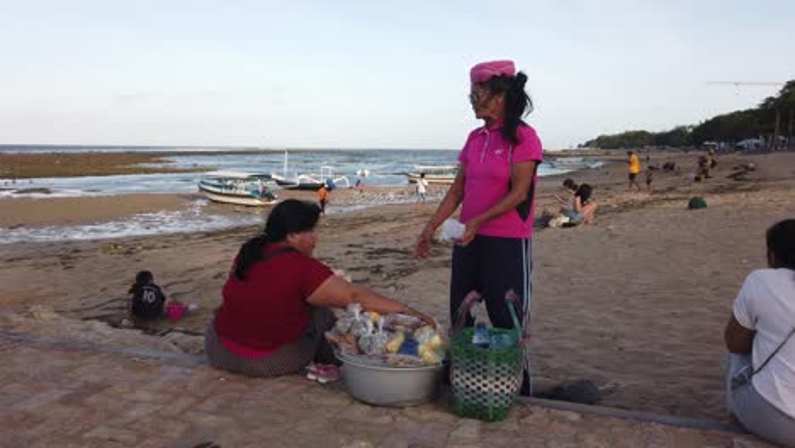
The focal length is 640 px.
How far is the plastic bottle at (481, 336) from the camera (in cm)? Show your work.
Opposite edges: (480, 322), (480, 347)
Physical size ~ 12.8 cm
Apparent size = 347 - 322 = 25 px
Depth = focal length * physical size / apparent size = 640 * 12.8 / 25 = 327.7 cm
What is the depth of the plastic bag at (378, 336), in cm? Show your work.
Opposite edges: (381, 317), (378, 354)
Physical size ~ 19.4 cm
Apparent size = sqrt((381 - 378)**2 + (354 - 317)**2) = 37 px
Depth = focal length * physical size / apparent size = 640 * 19.4 / 37 = 335.6 cm
